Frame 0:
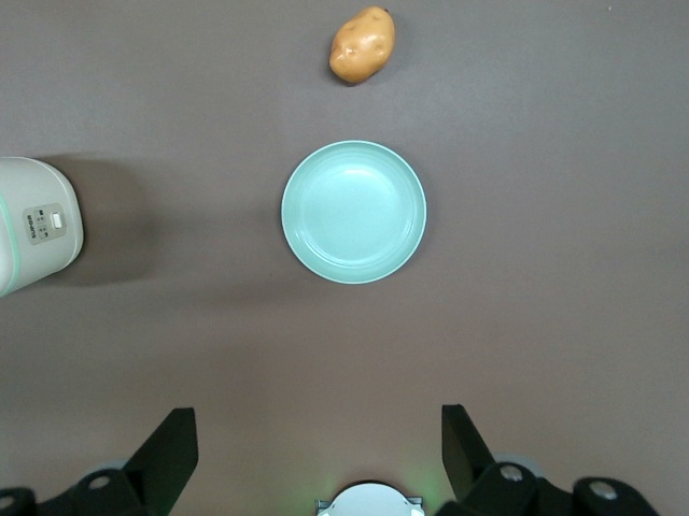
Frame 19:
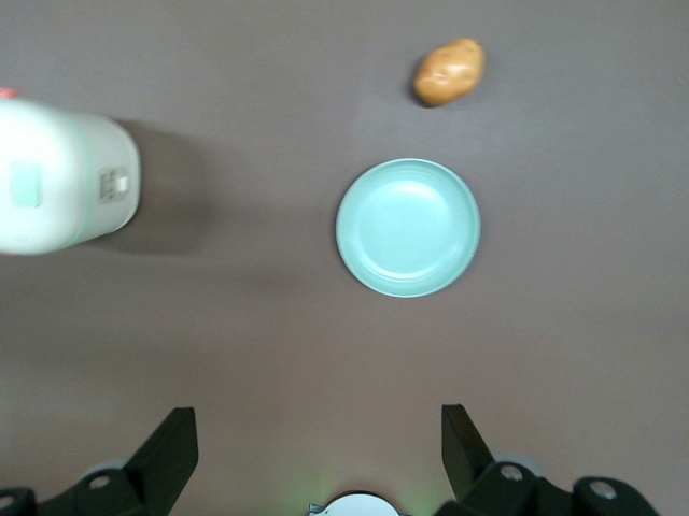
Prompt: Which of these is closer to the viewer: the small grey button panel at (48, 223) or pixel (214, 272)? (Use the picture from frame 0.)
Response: The small grey button panel at (48, 223).

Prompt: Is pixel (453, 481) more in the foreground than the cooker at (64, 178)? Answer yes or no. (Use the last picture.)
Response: Yes.

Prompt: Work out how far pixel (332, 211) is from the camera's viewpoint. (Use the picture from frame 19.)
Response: ~23.6in.

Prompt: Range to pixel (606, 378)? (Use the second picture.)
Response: ~25.9in.

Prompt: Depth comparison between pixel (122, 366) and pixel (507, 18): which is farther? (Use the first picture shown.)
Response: Pixel (122, 366).

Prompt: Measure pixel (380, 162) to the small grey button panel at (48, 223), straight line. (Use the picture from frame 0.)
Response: ~16.7in.

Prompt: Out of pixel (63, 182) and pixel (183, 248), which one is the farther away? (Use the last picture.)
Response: Pixel (183, 248).

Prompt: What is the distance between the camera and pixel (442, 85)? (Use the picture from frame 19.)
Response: ~20.2in.

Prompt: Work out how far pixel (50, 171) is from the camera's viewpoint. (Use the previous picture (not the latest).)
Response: ~21.2in.

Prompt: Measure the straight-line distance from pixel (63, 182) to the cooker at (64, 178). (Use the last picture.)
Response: ~0.2in.

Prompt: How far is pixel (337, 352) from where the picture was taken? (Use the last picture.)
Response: ~25.7in.

